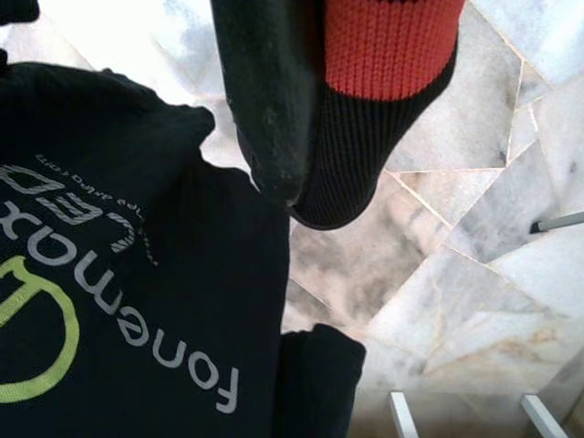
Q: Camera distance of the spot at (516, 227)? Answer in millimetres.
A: 812
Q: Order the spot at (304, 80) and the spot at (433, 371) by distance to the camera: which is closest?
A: spot at (304, 80)
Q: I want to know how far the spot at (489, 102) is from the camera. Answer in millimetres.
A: 683
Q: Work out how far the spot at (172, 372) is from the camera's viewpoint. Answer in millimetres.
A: 205
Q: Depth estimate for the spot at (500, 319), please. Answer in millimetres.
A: 935
